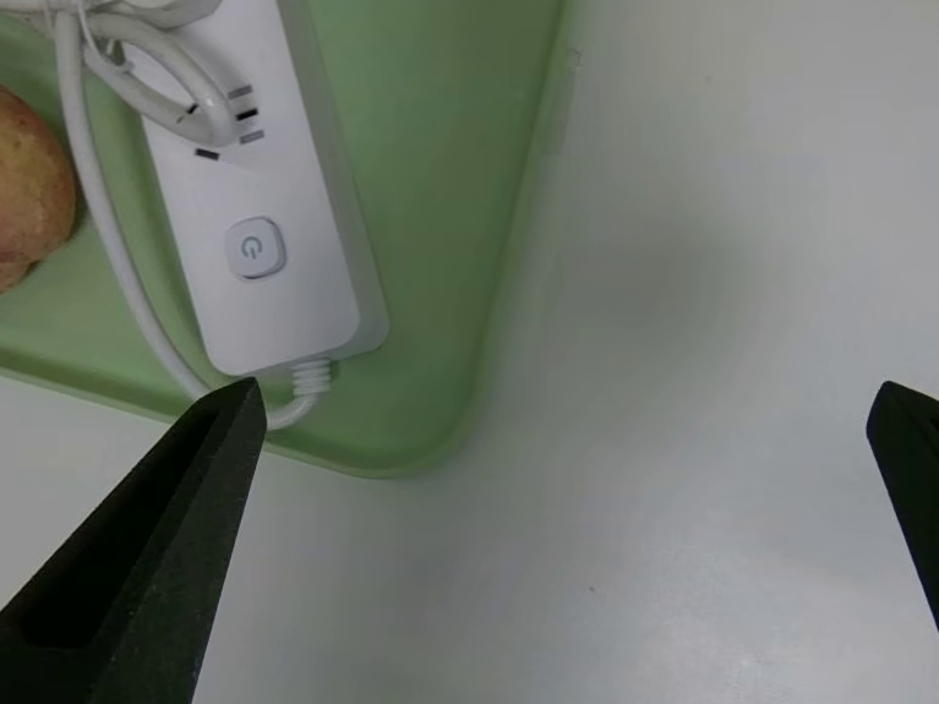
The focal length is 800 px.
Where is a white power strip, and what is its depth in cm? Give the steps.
Location: (257, 191)
Edges: (166, 208), (344, 162)
Span in pixels = sqrt((344 - 166)^2 + (208 - 162)^2) = 184 px
True span ≈ 5.3 cm
Distance = focal length * true span / span in pixels = 800 * 5.3 / 184 = 23.0 cm
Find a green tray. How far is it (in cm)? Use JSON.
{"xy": [436, 60], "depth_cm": 24.2}
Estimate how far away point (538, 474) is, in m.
0.25
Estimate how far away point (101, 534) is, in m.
0.09
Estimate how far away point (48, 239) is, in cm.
24.6
